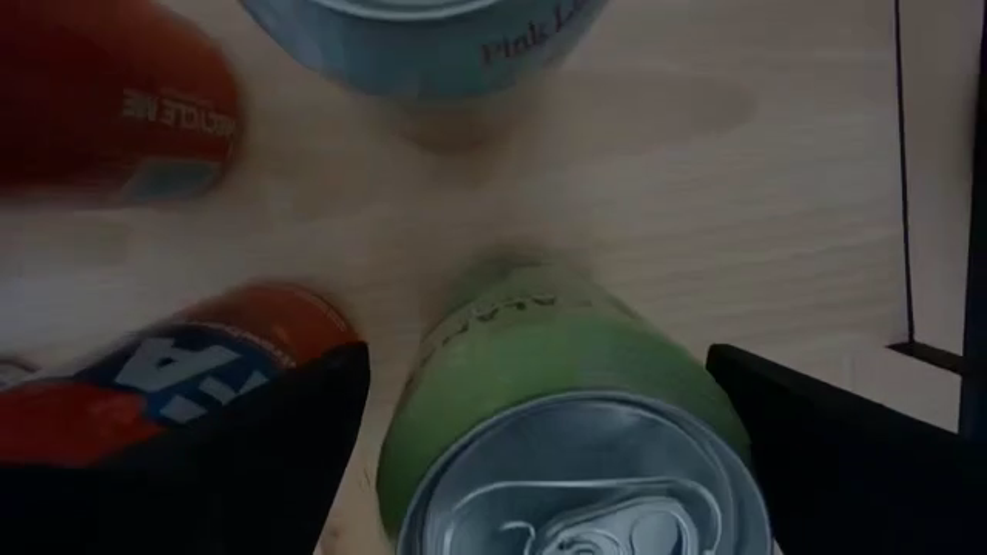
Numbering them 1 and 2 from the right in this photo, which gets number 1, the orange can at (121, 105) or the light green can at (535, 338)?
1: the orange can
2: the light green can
2
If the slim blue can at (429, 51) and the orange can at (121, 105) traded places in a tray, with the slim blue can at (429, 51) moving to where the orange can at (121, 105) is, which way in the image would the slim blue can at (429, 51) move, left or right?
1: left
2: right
1
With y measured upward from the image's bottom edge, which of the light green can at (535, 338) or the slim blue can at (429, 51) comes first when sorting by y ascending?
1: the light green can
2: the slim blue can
1
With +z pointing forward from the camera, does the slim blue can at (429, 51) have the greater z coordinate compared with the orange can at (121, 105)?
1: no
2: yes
1
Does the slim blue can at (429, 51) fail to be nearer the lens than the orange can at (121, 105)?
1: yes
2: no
2
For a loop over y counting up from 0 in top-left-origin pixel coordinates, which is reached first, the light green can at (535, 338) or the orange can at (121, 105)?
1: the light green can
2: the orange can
2
